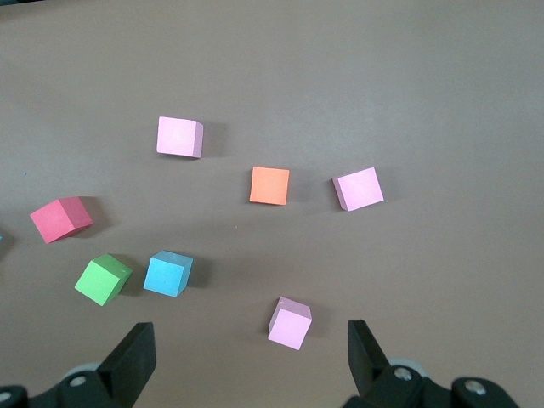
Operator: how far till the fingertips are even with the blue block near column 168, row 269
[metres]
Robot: 0.400m
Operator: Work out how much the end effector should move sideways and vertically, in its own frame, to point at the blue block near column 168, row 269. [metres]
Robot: left 0.168m / down 0.099m
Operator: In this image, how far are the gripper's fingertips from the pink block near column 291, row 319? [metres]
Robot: 0.433m
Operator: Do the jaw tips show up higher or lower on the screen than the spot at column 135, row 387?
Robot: higher
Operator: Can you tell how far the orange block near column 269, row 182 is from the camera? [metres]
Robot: 0.554m
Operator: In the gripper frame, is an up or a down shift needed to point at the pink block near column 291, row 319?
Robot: down
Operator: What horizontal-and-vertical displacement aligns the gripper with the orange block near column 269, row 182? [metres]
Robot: right 0.006m / up 0.053m
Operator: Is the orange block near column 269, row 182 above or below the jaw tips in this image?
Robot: above
